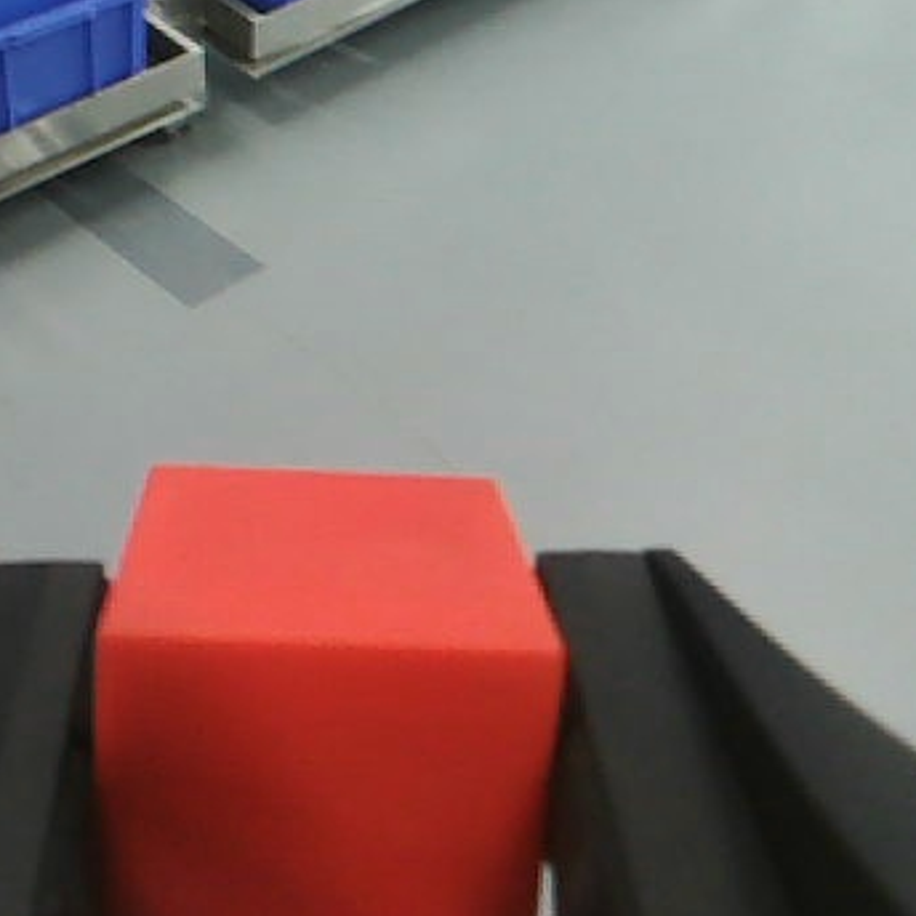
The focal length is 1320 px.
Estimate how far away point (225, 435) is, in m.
1.673
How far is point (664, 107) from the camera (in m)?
2.039
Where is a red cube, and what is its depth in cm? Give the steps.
Location: (328, 656)
Edges: (97, 718), (557, 718)
Size in the image = 557 - 97 = 460 px
Physical size ≈ 3.3 cm
Distance from the camera = focal length × physical size / size in the image = 1320 × 3.3 / 460 = 9.5 cm
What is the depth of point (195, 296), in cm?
180.9
